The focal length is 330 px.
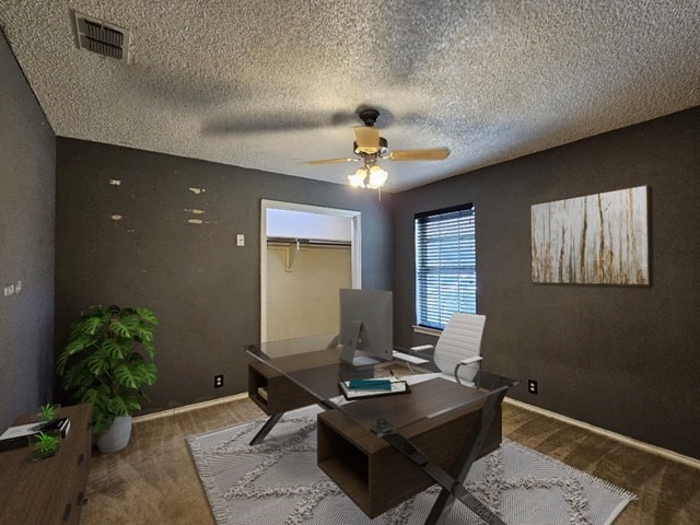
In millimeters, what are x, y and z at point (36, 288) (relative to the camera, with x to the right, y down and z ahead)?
(-2030, 167, 2131)

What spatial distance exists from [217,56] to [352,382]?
1832mm

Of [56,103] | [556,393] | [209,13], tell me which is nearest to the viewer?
[209,13]

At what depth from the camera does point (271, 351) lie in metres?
2.45

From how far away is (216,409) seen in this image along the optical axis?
3074 mm

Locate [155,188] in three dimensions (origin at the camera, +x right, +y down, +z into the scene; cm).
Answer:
(-177, -67, 300)

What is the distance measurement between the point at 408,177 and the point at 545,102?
183 centimetres

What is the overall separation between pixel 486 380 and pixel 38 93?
315 centimetres

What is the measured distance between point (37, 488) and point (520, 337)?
3375mm

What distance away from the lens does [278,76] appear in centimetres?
183

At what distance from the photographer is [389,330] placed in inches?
76.8

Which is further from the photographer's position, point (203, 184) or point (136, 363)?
point (203, 184)

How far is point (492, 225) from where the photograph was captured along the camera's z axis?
11.2 feet

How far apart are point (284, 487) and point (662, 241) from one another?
300 centimetres

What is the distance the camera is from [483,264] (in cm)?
349

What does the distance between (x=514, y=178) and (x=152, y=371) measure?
3.54m

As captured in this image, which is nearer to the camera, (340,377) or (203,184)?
(340,377)

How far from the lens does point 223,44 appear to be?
1588mm

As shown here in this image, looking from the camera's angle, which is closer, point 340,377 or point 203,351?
point 340,377

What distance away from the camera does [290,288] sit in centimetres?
462

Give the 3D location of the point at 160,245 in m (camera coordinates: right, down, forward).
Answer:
(-1.74, -0.16, 3.01)

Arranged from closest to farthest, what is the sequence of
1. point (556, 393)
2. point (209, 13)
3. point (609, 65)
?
point (209, 13), point (609, 65), point (556, 393)

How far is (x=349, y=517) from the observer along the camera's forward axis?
1.71 meters
